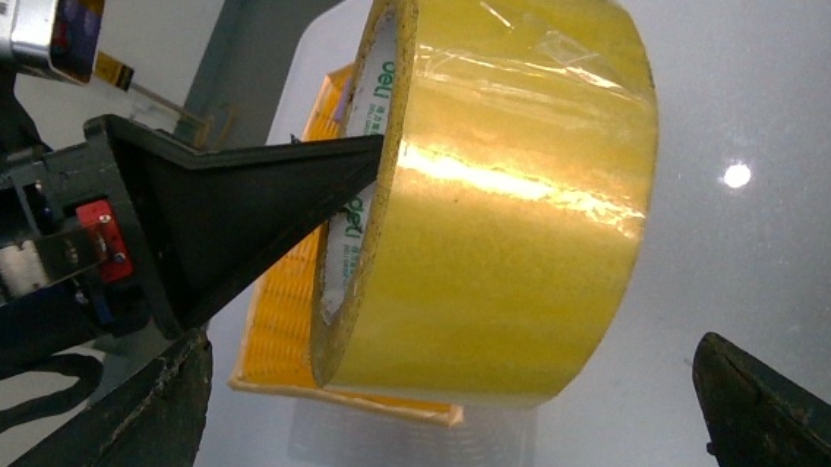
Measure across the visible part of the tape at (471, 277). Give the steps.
Real size ≈ 4.3 cm
Opposite edges: (383, 166), (644, 217)
Apparent size = √((644 − 383)² + (217 − 166)²) = 266 px
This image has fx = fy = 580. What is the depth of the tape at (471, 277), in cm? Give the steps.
Depth = focal length × real size / apparent size = 580 × 4.3 / 266 = 9.4 cm
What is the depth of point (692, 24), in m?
0.444
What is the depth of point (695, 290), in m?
0.367
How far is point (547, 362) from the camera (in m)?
0.102
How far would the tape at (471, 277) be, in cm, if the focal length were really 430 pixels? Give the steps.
Depth = focal length × real size / apparent size = 430 × 4.3 / 266 = 7.0 cm
